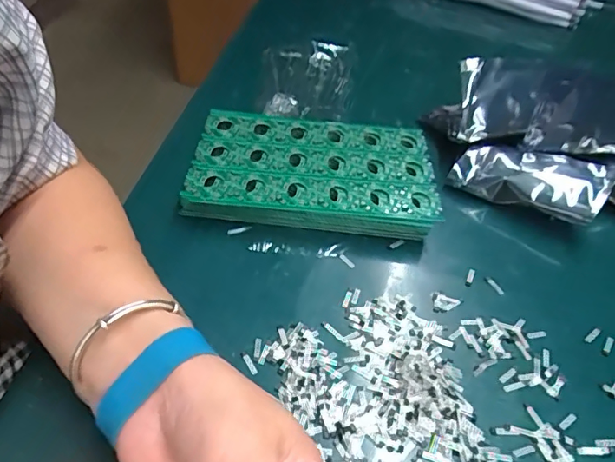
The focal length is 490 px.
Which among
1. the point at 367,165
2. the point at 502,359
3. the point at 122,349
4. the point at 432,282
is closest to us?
the point at 122,349

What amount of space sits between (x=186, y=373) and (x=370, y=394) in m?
0.14

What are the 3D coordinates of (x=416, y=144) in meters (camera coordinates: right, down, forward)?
(0.101, -0.080, 0.457)

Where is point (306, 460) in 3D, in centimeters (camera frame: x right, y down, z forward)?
(-0.1, 10.6, 22.6)

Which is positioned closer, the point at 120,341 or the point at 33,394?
the point at 120,341

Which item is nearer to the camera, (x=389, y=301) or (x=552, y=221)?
(x=389, y=301)

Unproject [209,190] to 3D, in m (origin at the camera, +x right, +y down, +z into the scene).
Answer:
(-0.079, -0.032, 0.387)

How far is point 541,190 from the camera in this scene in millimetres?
423

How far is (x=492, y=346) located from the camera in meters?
0.35

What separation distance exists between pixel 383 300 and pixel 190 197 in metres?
0.17

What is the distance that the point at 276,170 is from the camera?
16.10 inches

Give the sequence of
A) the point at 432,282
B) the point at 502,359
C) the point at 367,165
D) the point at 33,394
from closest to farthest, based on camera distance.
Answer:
the point at 33,394, the point at 502,359, the point at 432,282, the point at 367,165

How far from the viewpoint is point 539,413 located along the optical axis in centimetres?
31.6

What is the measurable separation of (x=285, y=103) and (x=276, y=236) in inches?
7.33

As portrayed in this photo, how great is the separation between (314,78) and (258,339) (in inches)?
13.43

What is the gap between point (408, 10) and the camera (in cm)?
73.7

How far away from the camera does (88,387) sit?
23.4 centimetres

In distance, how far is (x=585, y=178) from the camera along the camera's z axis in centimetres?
42.3

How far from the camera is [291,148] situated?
17.11 inches

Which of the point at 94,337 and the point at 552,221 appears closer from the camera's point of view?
the point at 94,337

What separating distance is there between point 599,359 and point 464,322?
9.2 centimetres

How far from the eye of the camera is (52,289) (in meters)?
0.26

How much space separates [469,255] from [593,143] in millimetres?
171
